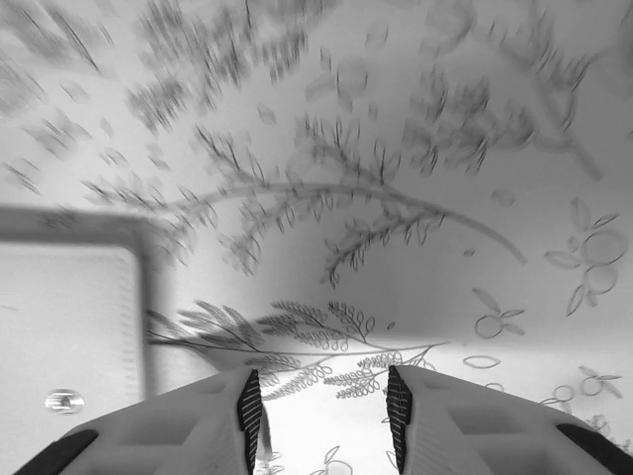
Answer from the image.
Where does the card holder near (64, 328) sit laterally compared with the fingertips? 7.9 cm left
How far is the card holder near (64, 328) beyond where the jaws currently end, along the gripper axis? 2.6 cm
